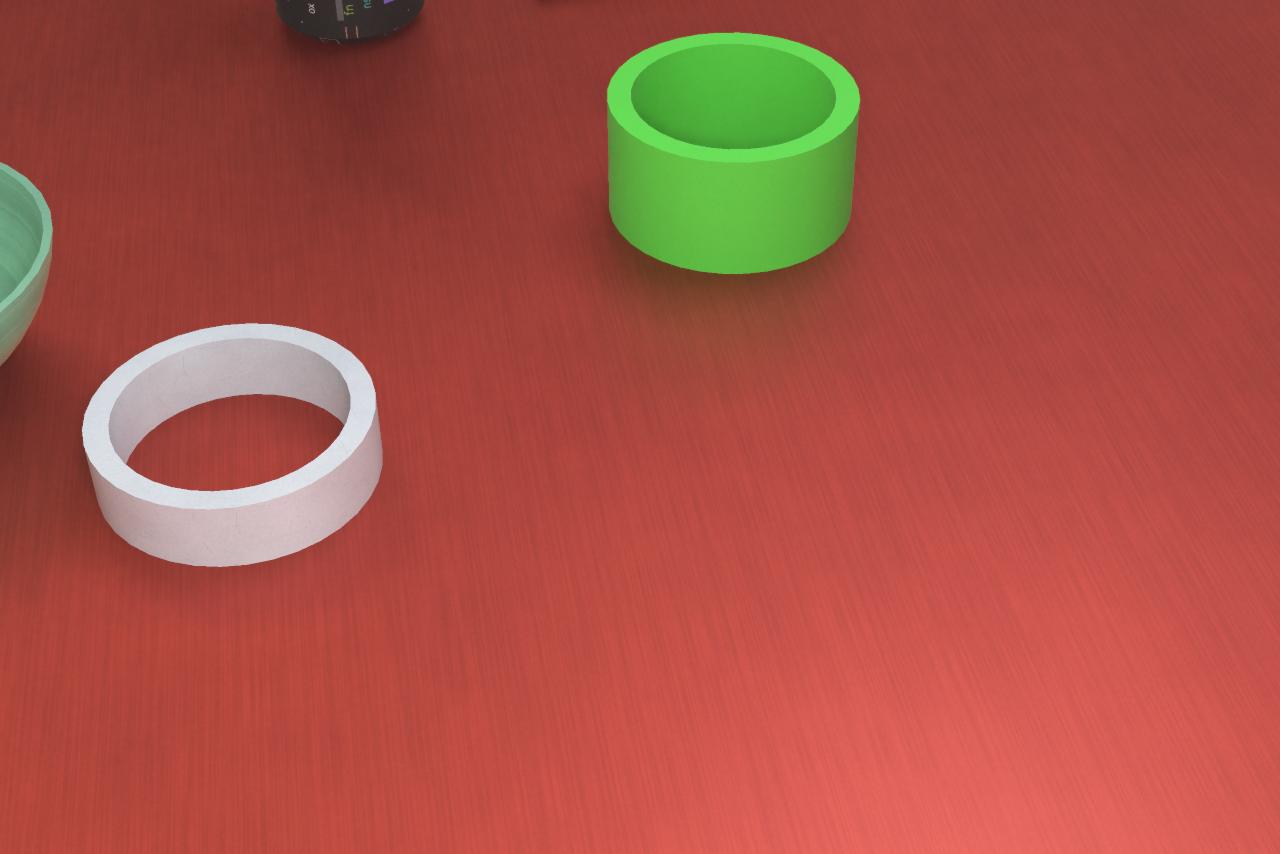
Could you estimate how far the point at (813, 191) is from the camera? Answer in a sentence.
The point at (813, 191) is at a depth of 0.698 m.
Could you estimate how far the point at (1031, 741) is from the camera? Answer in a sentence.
The point at (1031, 741) is at a depth of 0.539 m.
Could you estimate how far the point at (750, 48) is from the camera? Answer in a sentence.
The point at (750, 48) is at a depth of 0.744 m.
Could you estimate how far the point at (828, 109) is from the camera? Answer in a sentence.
The point at (828, 109) is at a depth of 0.730 m.
